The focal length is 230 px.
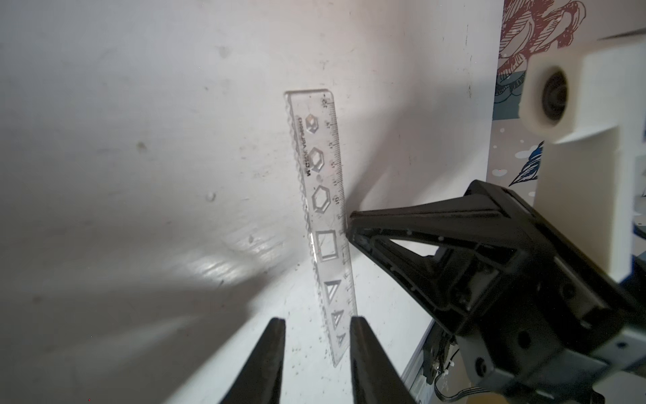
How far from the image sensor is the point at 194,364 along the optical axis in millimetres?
87

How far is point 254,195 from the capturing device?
0.094 m

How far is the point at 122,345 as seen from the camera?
70mm

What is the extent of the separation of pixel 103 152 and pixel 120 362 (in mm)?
60

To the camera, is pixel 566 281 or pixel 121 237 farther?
pixel 566 281

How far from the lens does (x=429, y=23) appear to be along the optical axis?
0.191 m

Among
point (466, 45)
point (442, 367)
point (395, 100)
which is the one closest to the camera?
point (395, 100)

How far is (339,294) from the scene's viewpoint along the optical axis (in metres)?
0.150

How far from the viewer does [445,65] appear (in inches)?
9.19

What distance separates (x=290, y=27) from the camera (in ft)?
0.309

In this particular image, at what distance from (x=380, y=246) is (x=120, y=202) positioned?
11.8cm

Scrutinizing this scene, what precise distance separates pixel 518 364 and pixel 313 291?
10.0 cm

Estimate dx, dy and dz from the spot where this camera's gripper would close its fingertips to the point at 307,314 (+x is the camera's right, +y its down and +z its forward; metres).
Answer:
(-0.007, 0.012, 0.035)

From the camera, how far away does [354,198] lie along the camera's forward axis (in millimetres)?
147

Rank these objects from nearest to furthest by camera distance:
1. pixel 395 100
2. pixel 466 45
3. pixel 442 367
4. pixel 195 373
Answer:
pixel 195 373 < pixel 395 100 < pixel 466 45 < pixel 442 367

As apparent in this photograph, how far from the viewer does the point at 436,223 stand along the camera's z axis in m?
0.115

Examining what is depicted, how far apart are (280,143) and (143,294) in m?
0.070

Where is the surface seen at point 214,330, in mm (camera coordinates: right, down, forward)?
(-42, 50, 91)

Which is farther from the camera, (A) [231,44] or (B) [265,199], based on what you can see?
(B) [265,199]

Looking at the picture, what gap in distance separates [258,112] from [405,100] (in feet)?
0.434

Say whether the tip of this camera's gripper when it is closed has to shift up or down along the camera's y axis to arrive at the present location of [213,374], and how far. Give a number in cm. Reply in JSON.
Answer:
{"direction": "down", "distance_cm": 1.8}

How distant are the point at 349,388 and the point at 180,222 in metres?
0.179

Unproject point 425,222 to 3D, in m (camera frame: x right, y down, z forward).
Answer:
(0.055, 0.012, 0.116)

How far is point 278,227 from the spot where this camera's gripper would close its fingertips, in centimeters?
4.3

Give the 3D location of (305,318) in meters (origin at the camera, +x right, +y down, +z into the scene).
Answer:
(-0.008, 0.065, 0.129)

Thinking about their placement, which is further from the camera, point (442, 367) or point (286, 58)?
point (442, 367)

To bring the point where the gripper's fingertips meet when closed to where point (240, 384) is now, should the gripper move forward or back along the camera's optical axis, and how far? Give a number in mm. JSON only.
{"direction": "back", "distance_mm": 34}
